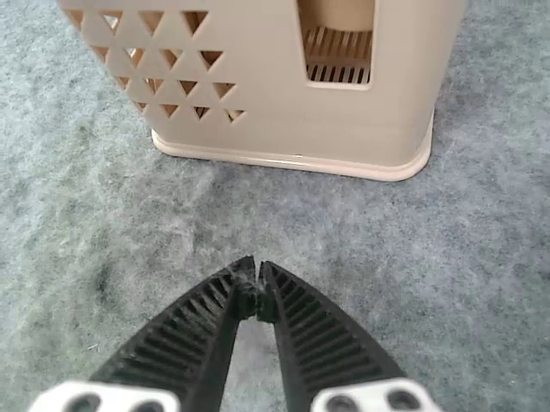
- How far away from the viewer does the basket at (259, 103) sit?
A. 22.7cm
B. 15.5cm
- B
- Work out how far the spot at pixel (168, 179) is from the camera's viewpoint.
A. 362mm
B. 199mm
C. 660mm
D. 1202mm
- B
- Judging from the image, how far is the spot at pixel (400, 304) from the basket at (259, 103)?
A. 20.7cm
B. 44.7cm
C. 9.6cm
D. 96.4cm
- C
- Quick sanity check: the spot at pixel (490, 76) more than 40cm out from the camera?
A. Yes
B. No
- B
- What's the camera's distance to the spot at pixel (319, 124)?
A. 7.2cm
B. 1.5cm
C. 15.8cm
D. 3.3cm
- C
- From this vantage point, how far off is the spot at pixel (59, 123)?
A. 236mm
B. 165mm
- A
